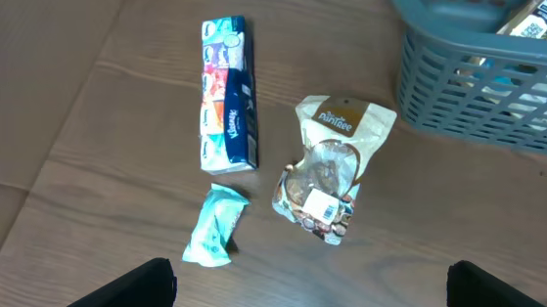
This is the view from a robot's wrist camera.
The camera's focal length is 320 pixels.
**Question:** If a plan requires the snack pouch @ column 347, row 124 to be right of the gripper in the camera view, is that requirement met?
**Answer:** Yes

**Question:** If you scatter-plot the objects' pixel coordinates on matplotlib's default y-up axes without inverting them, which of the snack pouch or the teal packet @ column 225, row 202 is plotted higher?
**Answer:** The teal packet

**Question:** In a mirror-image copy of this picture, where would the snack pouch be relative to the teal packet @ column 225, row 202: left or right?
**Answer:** Left

